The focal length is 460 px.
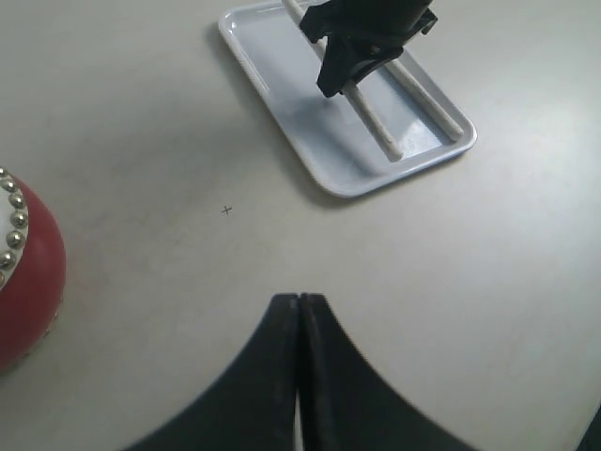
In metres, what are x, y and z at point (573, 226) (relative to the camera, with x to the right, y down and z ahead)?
(0.269, 0.022, 0.458)

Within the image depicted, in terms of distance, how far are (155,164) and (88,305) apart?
5.19 inches

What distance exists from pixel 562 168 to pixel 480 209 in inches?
4.86

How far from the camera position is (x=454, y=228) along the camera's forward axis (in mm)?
431

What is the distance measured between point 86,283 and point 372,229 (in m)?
0.236

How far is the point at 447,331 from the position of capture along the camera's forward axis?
0.378 m

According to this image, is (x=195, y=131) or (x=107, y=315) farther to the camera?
(x=195, y=131)

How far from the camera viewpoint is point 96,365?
31.9 cm

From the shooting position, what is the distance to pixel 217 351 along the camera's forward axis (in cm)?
33.7

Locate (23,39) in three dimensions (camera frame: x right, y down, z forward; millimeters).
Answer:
(-267, -160, 454)

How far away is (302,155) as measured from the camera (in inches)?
17.13

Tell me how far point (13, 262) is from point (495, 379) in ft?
1.125

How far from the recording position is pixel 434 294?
393 mm

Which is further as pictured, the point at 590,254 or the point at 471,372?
the point at 590,254

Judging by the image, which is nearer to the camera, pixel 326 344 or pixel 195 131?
pixel 326 344

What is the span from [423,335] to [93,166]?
308 millimetres

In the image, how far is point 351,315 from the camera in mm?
369

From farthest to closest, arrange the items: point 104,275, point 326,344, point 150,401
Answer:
point 104,275, point 150,401, point 326,344

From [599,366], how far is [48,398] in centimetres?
42.0

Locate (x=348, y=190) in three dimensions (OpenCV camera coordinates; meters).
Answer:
(0.046, -0.013, 0.425)

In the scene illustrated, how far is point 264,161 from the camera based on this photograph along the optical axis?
0.431 m

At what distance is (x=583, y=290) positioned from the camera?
0.422 metres

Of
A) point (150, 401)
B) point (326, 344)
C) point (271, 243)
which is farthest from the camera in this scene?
point (271, 243)
